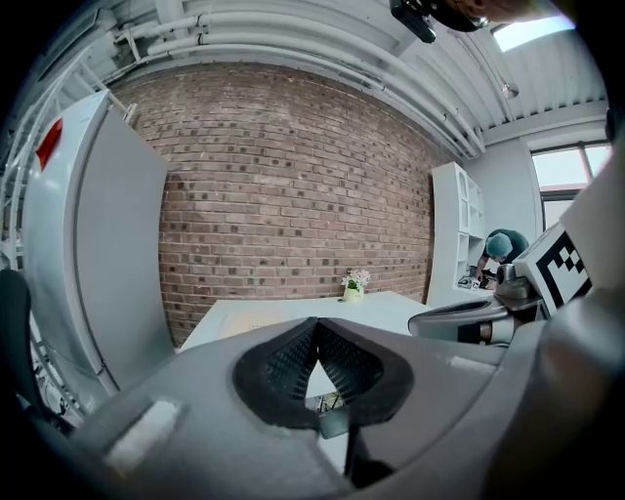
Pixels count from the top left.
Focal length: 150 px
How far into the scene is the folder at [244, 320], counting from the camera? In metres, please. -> 0.573 m
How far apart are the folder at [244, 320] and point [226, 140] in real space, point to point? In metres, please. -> 0.985 m
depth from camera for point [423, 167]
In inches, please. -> 47.8 in
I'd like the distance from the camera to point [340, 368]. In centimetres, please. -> 7.7 cm
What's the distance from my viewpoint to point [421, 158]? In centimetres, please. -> 120.7 cm
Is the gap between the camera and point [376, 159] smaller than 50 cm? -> no
